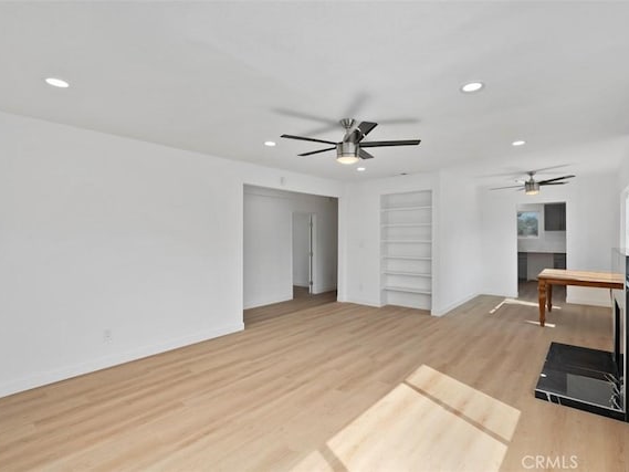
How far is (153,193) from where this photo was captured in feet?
13.7

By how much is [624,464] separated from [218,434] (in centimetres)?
268

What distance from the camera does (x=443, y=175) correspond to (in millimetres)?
5919

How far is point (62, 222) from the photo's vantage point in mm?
3486

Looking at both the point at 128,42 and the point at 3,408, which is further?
the point at 3,408

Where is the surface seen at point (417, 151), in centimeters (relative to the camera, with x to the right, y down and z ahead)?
(141, -115, 452)

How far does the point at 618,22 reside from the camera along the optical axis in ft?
5.71

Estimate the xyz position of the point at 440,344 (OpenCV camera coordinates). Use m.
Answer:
(1.67, 1.44, 4.38)

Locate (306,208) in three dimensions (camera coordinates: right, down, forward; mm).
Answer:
(-181, -672, 8118)

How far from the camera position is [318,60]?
7.07ft

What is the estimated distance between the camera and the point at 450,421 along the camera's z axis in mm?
2545

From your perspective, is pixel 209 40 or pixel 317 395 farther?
pixel 317 395

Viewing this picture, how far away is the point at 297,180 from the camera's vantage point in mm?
6027

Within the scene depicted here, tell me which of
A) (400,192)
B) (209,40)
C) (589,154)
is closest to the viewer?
(209,40)

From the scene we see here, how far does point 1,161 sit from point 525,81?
177 inches

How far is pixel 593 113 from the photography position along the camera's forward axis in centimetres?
304

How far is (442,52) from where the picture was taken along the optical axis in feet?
6.68

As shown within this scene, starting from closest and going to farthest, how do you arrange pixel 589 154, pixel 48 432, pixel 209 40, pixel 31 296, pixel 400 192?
1. pixel 209 40
2. pixel 48 432
3. pixel 31 296
4. pixel 589 154
5. pixel 400 192

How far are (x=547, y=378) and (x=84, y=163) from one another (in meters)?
5.22

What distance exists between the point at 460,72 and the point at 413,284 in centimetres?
493

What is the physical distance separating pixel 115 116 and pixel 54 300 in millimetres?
1931

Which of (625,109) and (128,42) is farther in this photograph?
(625,109)

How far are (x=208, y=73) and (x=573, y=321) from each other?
6402 millimetres
